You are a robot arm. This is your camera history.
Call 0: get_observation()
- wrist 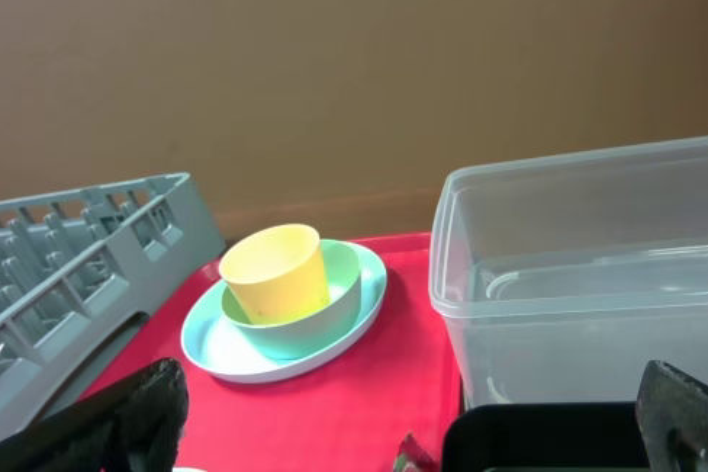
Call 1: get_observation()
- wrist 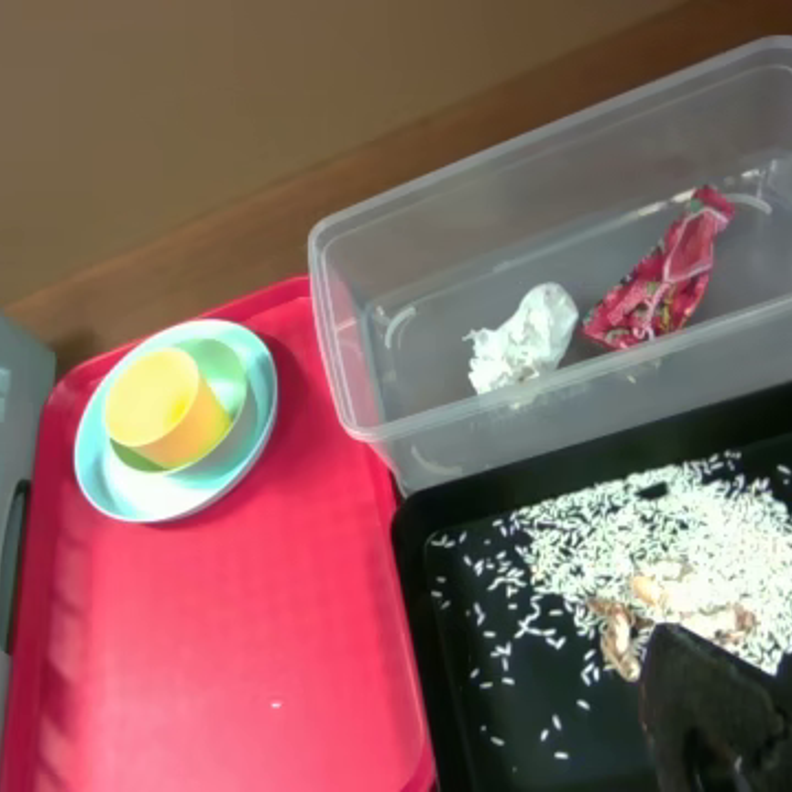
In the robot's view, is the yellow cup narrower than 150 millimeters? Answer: yes
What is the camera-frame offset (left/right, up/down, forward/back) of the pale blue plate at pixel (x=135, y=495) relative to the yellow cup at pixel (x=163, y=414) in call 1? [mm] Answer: left by 38 millimeters / down by 66 millimeters / forward by 83 millimeters
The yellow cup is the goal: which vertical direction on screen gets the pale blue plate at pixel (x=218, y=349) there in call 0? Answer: up
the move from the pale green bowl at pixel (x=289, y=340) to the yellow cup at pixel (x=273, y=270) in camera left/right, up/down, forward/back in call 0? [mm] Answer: left by 12 millimeters / up by 51 millimeters / forward by 2 millimeters
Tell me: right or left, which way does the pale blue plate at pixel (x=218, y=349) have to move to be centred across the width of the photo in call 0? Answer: right
